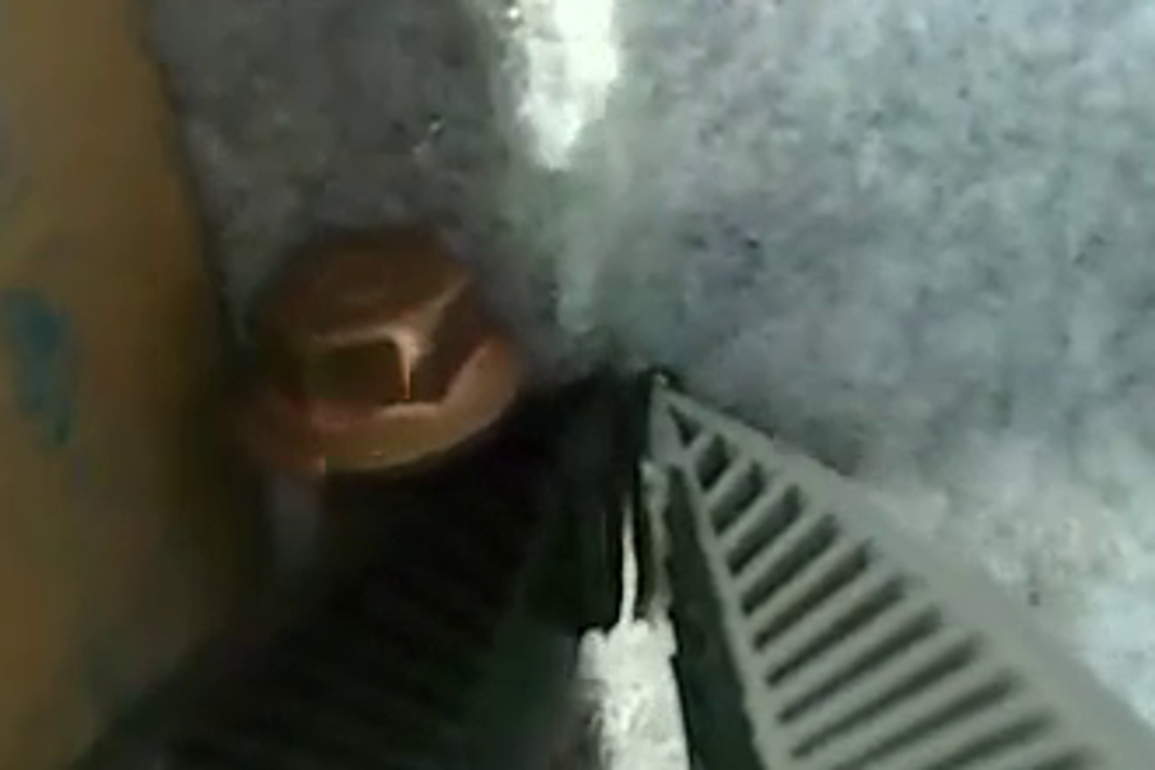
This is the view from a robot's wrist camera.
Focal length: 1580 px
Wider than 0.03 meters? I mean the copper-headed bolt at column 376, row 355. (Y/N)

N

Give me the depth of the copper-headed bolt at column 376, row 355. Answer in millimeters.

100 millimeters

